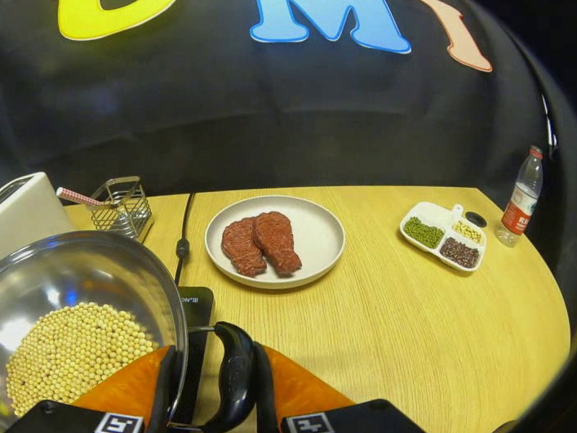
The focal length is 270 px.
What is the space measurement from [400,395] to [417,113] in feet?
2.000

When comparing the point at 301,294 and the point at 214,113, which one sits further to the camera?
the point at 214,113

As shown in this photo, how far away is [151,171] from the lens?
1.823 ft

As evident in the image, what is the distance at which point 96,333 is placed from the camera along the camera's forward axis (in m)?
0.158

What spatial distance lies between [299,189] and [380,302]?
34.3cm

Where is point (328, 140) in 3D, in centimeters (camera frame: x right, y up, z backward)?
(9.7, 19.0, -56.2)

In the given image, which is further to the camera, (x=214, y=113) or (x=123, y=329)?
(x=214, y=113)

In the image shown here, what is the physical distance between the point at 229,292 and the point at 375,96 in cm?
53.2

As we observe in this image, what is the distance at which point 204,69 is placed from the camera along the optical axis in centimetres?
43.7

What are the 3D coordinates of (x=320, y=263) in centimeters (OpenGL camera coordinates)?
(4.8, -7.4, -37.1)

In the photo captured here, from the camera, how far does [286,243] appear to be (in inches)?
15.22

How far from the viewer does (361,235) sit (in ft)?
1.442

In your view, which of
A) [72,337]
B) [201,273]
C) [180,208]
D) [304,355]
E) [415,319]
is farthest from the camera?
[180,208]

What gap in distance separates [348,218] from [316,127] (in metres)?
0.230

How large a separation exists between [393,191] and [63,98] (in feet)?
2.637

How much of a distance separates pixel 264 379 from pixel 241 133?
53.0 centimetres

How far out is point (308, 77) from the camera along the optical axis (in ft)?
1.564

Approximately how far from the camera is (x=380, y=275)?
359 millimetres

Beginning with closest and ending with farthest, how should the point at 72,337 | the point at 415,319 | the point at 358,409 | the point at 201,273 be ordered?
the point at 358,409, the point at 72,337, the point at 415,319, the point at 201,273

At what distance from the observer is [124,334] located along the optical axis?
0.164 meters

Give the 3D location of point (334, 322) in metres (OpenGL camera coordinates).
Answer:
(0.062, -0.140, -0.292)

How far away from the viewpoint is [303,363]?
0.243 metres
